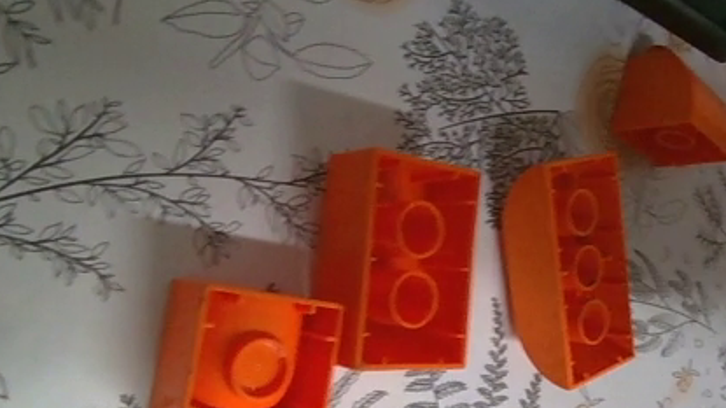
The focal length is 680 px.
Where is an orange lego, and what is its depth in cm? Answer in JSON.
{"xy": [247, 354], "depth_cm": 13.8}
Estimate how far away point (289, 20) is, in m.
0.157
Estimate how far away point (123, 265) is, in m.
0.136
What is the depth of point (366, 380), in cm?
17.5
